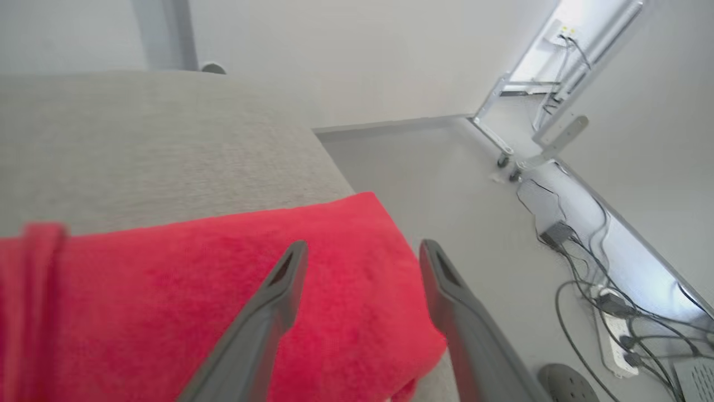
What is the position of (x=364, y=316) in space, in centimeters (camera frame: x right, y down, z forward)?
(0.4, 7.1, 17.0)

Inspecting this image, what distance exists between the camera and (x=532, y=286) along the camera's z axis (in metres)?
0.64

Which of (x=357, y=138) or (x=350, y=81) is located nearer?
(x=350, y=81)

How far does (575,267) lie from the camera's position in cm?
70.6

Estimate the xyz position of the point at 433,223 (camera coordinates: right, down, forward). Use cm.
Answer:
(19.2, 5.8, 69.7)

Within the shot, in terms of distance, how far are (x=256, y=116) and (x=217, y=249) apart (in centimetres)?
17.7

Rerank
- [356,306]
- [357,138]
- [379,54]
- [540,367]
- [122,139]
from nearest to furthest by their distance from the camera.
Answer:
[356,306], [122,139], [540,367], [379,54], [357,138]

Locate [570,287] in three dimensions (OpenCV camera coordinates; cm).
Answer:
(51.9, 21.0, 66.1)

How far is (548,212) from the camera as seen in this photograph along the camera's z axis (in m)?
0.83

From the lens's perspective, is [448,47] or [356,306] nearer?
[356,306]

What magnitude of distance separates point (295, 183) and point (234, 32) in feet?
1.26

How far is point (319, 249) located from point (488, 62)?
1.03m

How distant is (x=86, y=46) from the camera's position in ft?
1.08

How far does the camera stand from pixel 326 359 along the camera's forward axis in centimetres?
15.2

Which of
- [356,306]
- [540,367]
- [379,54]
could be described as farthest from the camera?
[379,54]

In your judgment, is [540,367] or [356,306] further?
[540,367]

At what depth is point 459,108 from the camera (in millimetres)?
1054

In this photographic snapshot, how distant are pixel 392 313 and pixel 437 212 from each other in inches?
22.91

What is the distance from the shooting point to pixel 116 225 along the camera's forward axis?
173mm

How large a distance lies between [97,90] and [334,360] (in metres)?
0.33

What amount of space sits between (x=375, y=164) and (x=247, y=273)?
2.124ft

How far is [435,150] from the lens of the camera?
0.90m

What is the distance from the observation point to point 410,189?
0.76 meters
